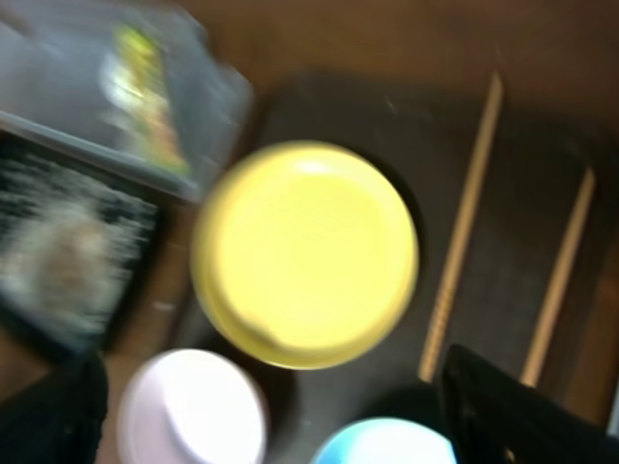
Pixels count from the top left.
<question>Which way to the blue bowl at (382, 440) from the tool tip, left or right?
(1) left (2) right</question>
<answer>2</answer>
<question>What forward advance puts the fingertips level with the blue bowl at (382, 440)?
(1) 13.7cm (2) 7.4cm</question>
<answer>1</answer>
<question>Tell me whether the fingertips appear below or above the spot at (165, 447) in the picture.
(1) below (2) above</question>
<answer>2</answer>
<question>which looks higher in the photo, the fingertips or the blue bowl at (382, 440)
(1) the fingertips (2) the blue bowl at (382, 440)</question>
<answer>1</answer>
